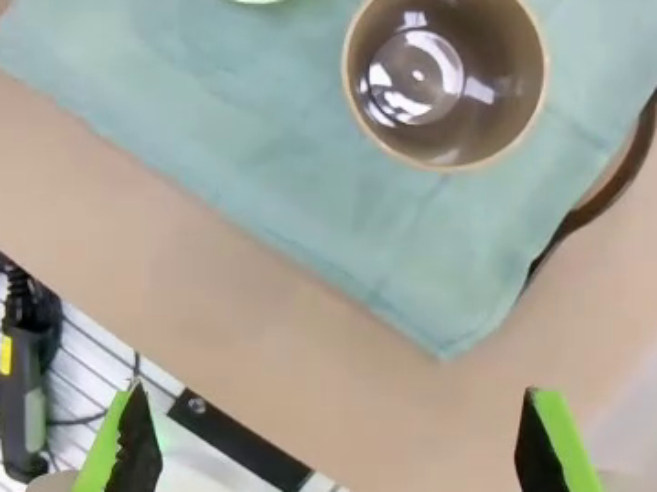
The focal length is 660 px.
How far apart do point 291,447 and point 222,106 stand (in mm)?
253

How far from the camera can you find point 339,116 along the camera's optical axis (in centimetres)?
42.2

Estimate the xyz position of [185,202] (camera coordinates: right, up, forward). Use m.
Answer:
(-0.098, 0.030, 0.447)

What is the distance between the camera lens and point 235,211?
443 millimetres

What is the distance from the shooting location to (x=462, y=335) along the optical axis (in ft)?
1.445

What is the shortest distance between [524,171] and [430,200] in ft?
0.216

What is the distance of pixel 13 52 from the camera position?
423 millimetres

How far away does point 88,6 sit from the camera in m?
0.406

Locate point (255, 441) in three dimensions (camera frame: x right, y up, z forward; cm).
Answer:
(-7.1, -19.2, 62.9)

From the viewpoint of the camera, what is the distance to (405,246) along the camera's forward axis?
430 millimetres

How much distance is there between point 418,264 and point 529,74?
178mm

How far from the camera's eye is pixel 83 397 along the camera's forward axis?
2.122 ft

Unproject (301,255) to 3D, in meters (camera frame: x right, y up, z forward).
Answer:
(-0.018, -0.006, 0.445)

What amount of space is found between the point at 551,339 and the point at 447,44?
22.1 cm

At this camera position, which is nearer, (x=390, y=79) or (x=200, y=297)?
(x=390, y=79)

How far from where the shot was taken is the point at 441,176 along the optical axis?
42.6 cm

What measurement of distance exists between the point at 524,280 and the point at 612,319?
0.084m

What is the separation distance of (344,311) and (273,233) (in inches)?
2.92

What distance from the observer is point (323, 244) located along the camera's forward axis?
43.8cm

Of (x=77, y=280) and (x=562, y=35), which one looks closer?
(x=562, y=35)

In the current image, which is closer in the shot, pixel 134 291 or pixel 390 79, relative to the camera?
pixel 390 79
